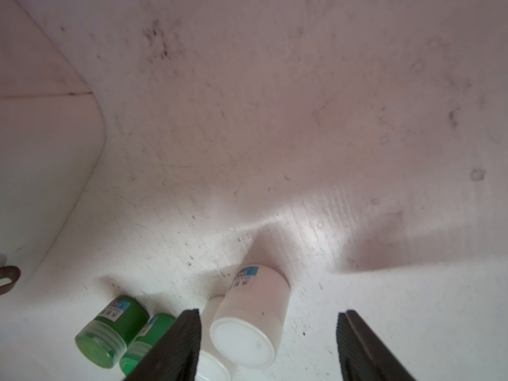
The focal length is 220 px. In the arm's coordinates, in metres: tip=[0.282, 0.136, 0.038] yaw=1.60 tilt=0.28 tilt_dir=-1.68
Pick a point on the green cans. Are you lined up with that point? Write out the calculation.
Green cans: pixel (108, 332)
Spot straight below the gripper: (291, 271)
Offset right in the image ≈ -0.124 m
Offset up in the image ≈ -0.059 m
Image right, in the arm's axes = (cos(yaw), sin(yaw)) = (cos(1.60), sin(1.60)) = (-0.029, 1.000)
Image up, in the arm's axes = (-sin(yaw), cos(yaw)) = (-1.000, -0.029)
Move = offset right * image right + offset up * image up = -0.124 * (-0.029, 1.000) + (-0.059) * (-1.000, -0.029) = (0.063, -0.122) m
Target = tip + move = (0.282, 0.136) + (0.063, -0.122) = (0.345, 0.014) m
Length of the move = sqrt(0.063^2 + (-0.122)^2) = 0.137 m
Lined up (within 0.02 m)? 0.137 >= 0.02, so no
